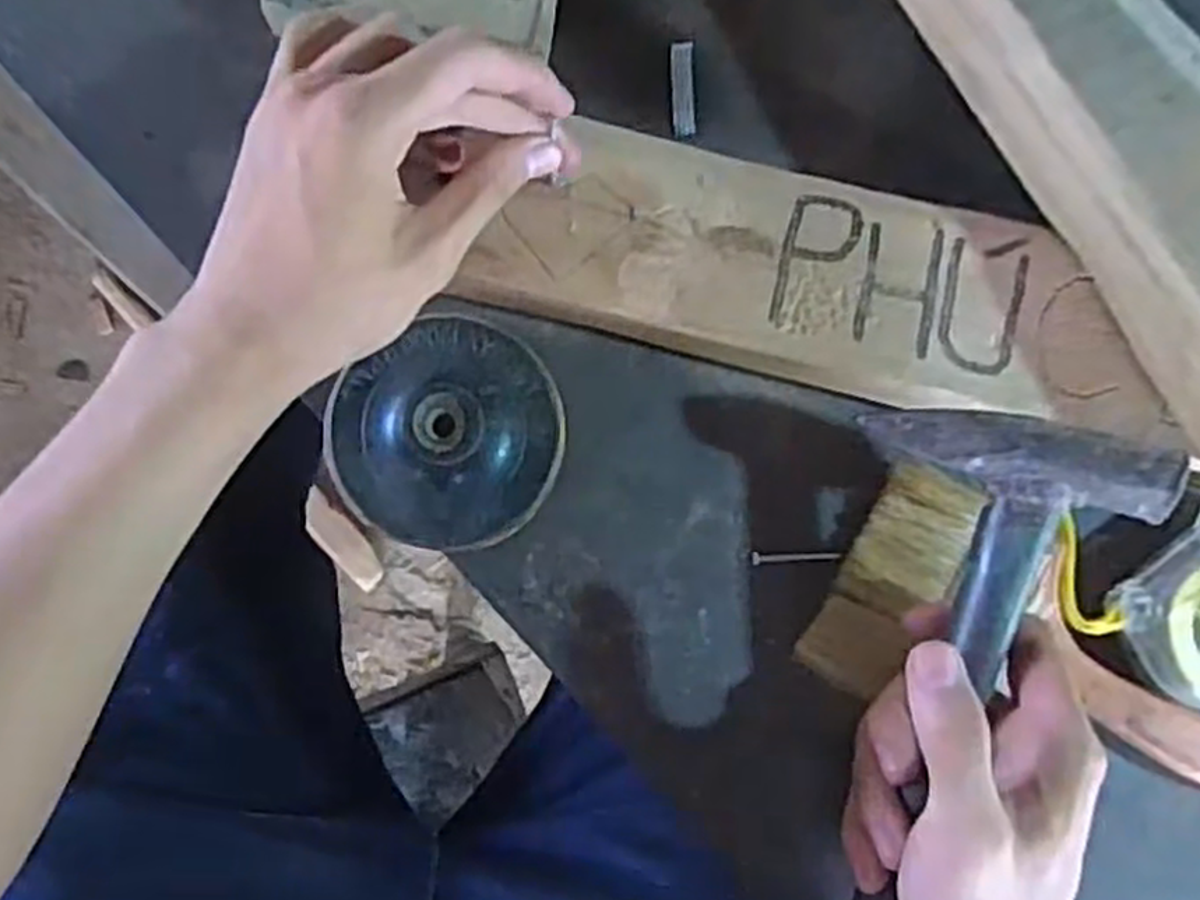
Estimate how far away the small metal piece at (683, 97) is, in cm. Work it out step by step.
Edges: (681, 40), (685, 141)
Real size ≈ 4.0 cm
Apparent size = √((685 - 681)² + (141 - 40)²) = 101 px
Focal length ≈ 1010 px
Depth = focal length × real size / apparent size = 1010 × 4.0 / 101 = 40.0 cm
